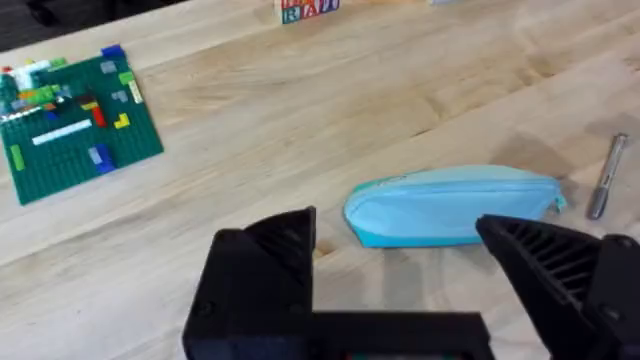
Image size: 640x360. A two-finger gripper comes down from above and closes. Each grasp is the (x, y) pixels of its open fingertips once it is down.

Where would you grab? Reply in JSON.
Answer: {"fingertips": [[84, 162], [120, 152]]}

